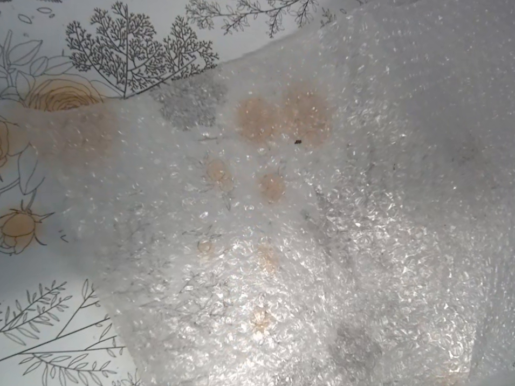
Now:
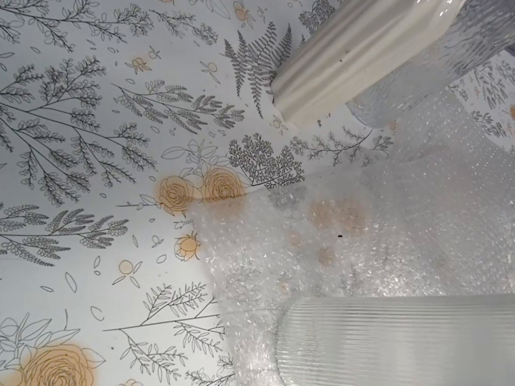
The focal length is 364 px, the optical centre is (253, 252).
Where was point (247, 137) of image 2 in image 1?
[99, 12]
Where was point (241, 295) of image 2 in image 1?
[135, 281]
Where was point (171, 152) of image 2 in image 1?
out of view
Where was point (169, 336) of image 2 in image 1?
[14, 378]
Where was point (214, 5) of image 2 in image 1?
out of view
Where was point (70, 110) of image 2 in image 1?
out of view
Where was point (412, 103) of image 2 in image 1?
out of view
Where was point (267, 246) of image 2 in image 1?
[170, 193]
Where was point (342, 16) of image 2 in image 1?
out of view
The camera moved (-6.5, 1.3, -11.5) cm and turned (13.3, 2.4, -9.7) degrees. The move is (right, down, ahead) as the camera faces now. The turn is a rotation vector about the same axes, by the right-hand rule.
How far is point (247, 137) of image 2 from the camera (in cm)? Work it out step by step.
In image 1: (99, 12)
Lens distortion: small, but non-square pixels can throw off triangulation
Depth ≈ 32.3 cm
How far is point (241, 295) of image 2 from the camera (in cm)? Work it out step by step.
In image 1: (135, 281)
Lens distortion: small
With the camera's turn undone = (135, 281) rotated by (-13.3, -2.4, 9.7) degrees = (102, 347)
Shift in x = 102 - 241 = -139 px
Pixels from centre = 102 - 253 = -151 px
Depth = (focal length * move right - pixels from centre * move ahead) / shift = (364 * (-6.5) - (-151) * (-11.5)) / (-139) = (-2366 - 1736.5) / (-139) = -4102.5 / (-139) = 29.5 cm
